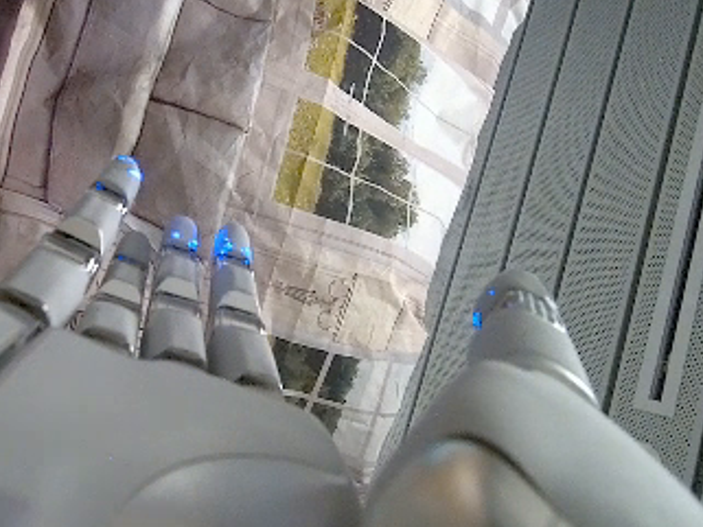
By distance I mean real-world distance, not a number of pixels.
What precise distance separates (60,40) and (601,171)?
1611mm

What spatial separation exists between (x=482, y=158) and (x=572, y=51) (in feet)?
1.45

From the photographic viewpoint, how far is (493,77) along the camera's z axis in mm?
1068

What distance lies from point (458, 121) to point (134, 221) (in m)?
0.65

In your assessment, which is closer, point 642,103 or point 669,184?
point 669,184

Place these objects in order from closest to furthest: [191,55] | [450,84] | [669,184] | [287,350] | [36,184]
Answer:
[36,184] → [191,55] → [287,350] → [450,84] → [669,184]

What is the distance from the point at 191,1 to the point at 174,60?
10.3 cm

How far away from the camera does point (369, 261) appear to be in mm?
792

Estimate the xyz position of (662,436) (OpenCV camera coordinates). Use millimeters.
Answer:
(677, 363, 1345)

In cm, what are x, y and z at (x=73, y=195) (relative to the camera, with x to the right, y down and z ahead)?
(-36.6, -8.3, 57.4)

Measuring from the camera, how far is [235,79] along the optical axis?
0.69 meters

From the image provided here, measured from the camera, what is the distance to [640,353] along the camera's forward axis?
4.768 feet

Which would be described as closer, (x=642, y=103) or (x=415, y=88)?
(x=415, y=88)

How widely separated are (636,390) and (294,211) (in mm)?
1084

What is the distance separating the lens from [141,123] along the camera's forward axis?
0.63m

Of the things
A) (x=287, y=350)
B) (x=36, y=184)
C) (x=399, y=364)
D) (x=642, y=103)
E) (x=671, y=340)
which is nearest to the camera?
(x=36, y=184)

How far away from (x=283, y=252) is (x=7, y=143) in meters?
0.40

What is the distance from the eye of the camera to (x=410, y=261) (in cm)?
85.6

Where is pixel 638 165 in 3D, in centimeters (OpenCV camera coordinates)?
(79.1, -26.8, 165.9)

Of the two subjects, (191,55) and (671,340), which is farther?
(671,340)

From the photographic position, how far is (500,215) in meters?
1.95

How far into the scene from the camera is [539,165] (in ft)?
6.26

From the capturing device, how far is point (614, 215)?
1645mm
